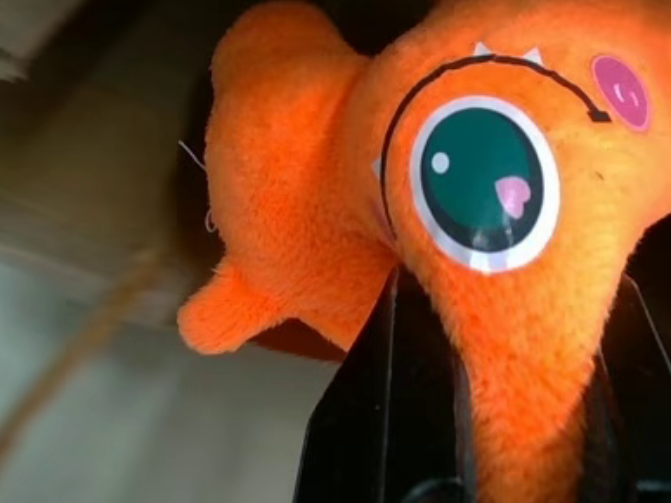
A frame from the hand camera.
- Where in the image can you see the orange fish-like plush toy? Format: JSON
- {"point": [503, 195]}
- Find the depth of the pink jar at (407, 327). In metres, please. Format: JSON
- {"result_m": null}
- Nearer to camera: the spot at pixel (593, 340), or the spot at pixel (229, 122)? Format: JSON
- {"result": "spot at pixel (593, 340)"}
